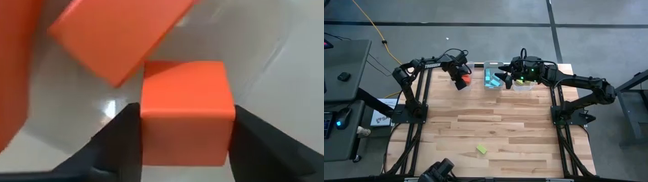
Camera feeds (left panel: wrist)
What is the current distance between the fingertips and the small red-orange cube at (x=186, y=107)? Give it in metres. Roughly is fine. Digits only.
0.02
